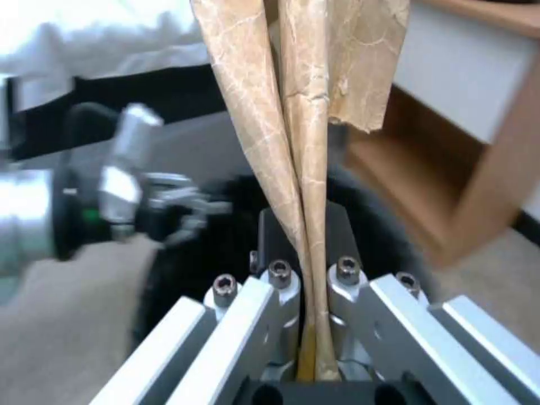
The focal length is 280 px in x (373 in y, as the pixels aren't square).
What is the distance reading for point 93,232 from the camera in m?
0.260

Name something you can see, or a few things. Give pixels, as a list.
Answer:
- cardboard (298, 112)

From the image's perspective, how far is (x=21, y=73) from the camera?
0.476 metres

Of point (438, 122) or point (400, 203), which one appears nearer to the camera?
point (400, 203)

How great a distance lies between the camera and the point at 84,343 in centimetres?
57.4

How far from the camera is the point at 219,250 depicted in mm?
341

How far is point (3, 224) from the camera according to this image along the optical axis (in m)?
0.223

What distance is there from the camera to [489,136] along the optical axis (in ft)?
1.758

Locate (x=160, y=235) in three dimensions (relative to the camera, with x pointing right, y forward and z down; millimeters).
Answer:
(-110, 274, 24)

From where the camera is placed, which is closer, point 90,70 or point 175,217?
point 175,217

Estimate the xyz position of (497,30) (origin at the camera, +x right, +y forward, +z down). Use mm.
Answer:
(402, 486, -229)

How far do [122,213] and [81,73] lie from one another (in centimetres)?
42.7

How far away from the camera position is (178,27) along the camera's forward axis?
22.70 inches

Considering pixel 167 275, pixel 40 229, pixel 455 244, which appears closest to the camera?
pixel 40 229

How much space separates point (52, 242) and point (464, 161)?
104.5 cm

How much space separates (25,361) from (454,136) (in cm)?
121.5

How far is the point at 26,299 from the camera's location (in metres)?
0.632

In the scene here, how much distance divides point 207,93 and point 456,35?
580mm
